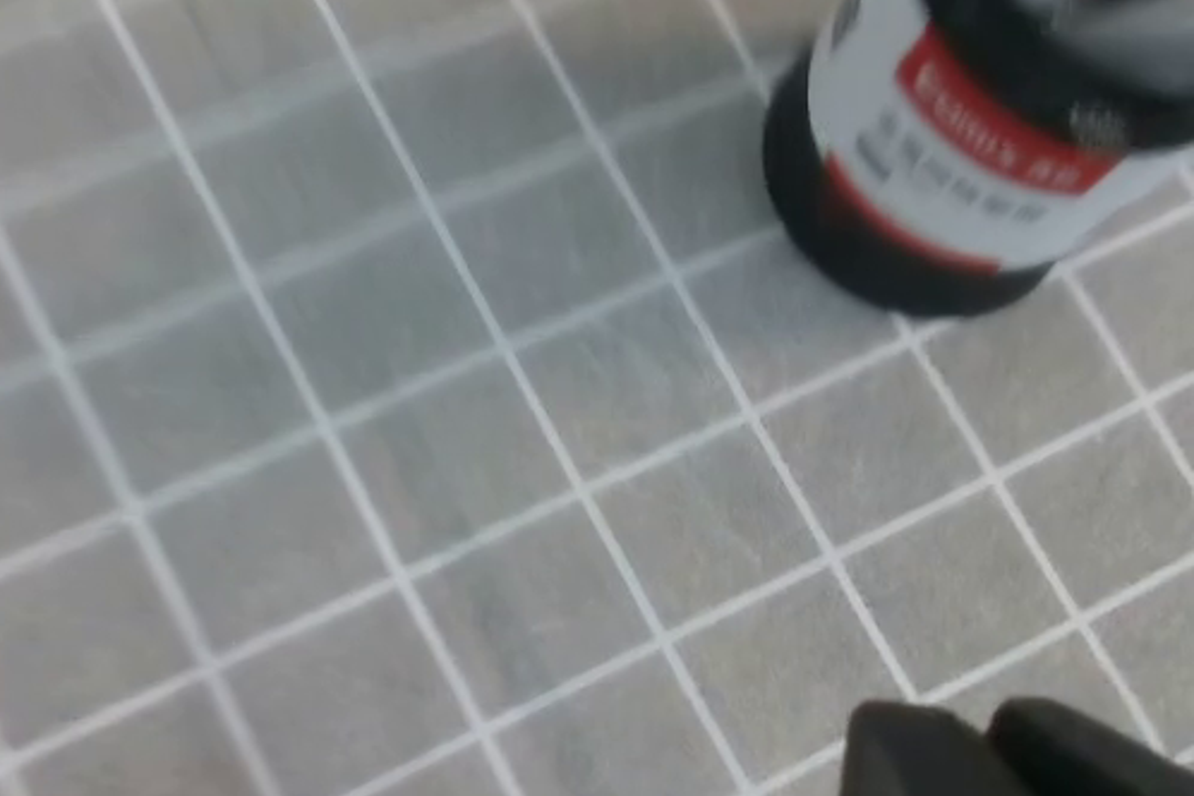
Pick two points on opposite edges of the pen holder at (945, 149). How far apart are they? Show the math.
Real size ≈ 7.5 cm
Opposite edges: (826, 24), (1078, 246)
Size in pixels = √((1078 - 826)² + (246 - 24)²) = 336 px
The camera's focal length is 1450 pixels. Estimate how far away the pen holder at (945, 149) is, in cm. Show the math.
Distance from the camera = focal length × real size / size in pixels = 1450 × 7.5 / 336 = 32.4 cm
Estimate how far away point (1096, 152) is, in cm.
28.6
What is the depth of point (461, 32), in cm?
36.0
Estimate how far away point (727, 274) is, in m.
0.35
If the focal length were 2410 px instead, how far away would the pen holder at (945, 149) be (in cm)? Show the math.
Distance from the camera = focal length × real size / size in pixels = 2410 × 7.5 / 336 = 53.8 cm
